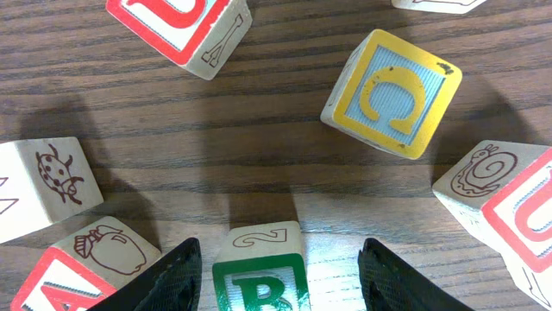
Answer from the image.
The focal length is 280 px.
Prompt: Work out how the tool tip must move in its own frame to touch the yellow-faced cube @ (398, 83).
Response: 1.4 in right; 2.2 in up; 0.5 in forward.

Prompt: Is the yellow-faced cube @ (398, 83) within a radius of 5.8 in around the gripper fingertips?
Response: Yes.

